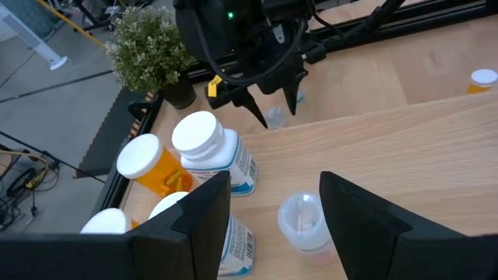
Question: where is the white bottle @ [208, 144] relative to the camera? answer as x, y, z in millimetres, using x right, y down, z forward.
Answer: (-32, 1, 190)

